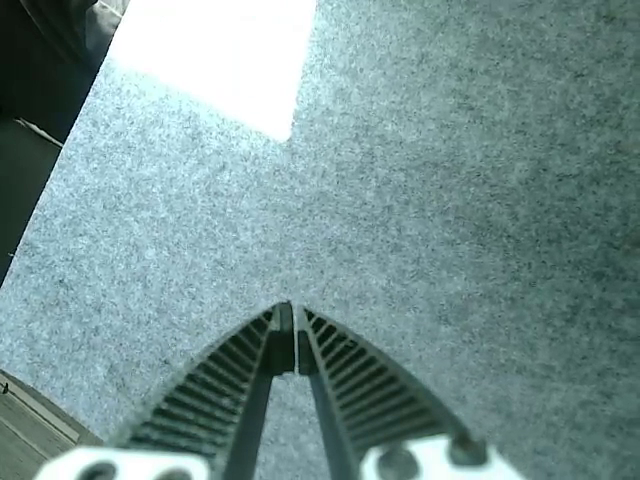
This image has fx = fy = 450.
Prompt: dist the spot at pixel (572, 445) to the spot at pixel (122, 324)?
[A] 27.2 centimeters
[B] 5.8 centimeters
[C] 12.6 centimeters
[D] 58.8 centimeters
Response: A

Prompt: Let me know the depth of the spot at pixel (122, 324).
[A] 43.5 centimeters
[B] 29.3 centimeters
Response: B

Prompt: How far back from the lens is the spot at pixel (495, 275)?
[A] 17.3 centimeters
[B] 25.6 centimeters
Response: B

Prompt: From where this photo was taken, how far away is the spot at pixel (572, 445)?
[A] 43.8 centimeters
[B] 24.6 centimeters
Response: B

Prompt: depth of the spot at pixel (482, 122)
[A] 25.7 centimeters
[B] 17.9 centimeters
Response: A

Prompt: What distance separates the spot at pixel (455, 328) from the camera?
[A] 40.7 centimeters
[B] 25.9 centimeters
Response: B

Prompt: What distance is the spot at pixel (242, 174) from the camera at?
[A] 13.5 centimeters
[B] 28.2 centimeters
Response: B

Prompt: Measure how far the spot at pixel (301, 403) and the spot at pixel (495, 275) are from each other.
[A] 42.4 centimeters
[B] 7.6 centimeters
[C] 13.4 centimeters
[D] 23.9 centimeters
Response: C

